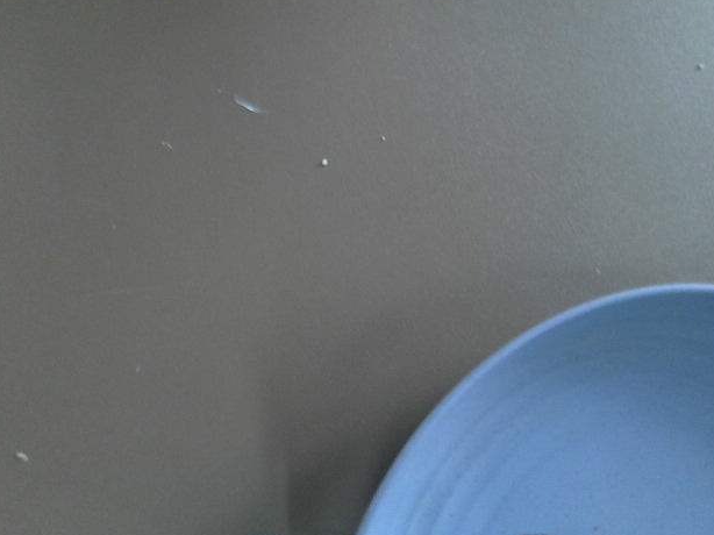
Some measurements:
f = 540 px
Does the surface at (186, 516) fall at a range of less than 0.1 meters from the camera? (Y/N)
N
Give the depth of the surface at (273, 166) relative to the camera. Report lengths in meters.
0.172 meters
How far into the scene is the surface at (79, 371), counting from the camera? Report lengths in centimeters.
15.6 centimeters
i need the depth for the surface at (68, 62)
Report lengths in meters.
0.164 meters
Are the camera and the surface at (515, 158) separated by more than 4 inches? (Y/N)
Y
